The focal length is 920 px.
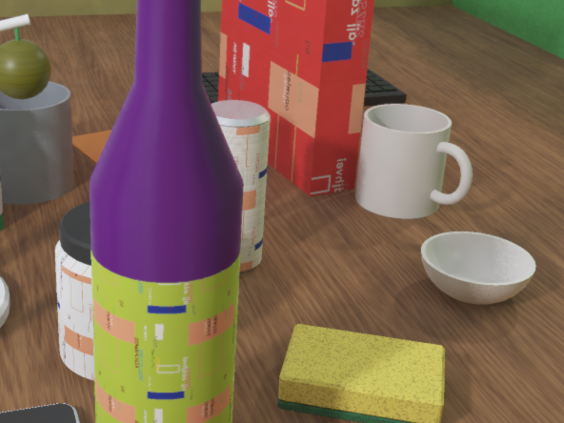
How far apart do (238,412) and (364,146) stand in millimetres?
351

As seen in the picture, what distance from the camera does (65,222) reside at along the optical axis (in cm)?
59.0

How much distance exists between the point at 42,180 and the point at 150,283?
440mm

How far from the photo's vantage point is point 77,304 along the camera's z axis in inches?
22.89

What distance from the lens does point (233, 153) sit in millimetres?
702

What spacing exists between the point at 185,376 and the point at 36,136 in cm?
42.6

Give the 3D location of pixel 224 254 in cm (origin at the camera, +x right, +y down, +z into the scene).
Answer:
(-2.8, 2.1, 44.7)

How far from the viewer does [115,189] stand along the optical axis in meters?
0.426

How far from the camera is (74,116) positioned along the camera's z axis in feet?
3.486

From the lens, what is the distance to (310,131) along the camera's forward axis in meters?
0.879

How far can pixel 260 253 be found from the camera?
0.760 meters

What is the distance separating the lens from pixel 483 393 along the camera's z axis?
62.8 cm

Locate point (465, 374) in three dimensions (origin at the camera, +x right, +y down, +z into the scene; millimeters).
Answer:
(127, 113, 647)

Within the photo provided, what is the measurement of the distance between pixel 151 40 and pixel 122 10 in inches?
45.20

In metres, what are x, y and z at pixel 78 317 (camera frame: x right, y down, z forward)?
(-0.130, 0.068, 0.585)

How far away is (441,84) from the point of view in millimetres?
1260
